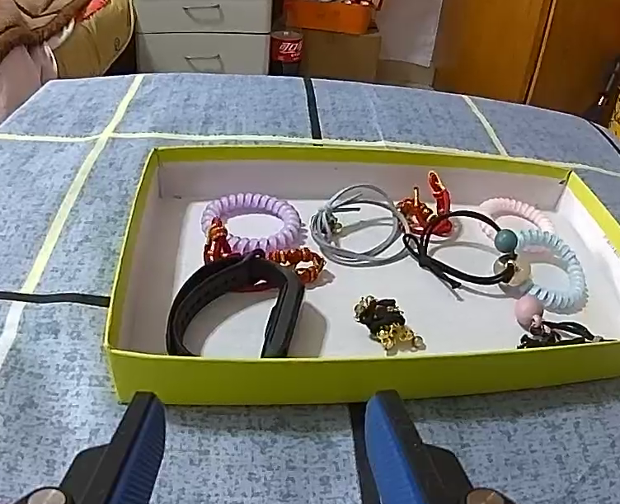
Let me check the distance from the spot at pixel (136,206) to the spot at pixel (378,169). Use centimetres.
About 14.5cm.
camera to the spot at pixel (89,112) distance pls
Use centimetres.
The depth is 37.3cm.
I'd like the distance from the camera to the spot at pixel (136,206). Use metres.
0.235m.
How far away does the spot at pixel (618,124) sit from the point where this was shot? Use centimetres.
I'd estimate 101.5cm.
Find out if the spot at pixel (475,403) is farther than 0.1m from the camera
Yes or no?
Yes
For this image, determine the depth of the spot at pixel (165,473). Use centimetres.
Looks like 16.6cm.
